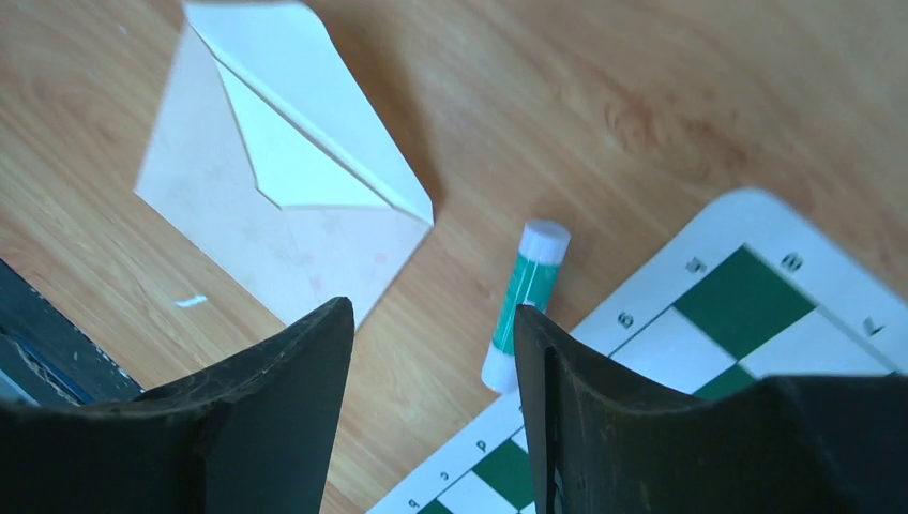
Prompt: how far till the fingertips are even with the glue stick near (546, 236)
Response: 44mm.

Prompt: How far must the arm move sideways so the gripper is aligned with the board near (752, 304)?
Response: Right: 128mm.

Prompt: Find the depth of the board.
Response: 184mm.

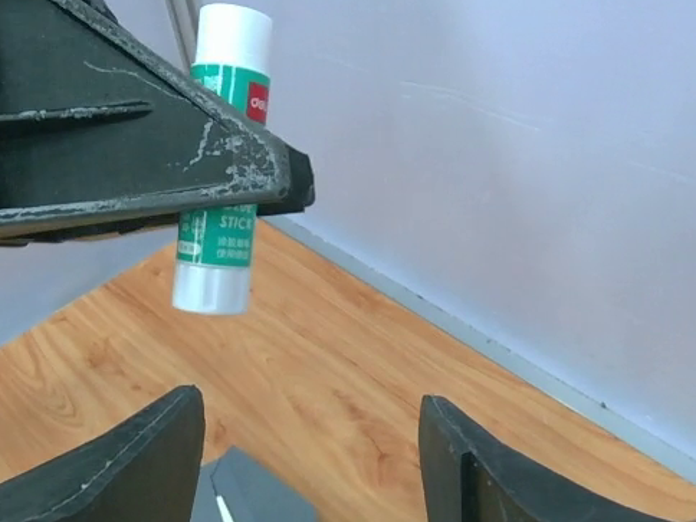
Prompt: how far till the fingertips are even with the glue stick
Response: 65mm.

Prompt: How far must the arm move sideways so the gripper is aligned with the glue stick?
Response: Left: 17mm.

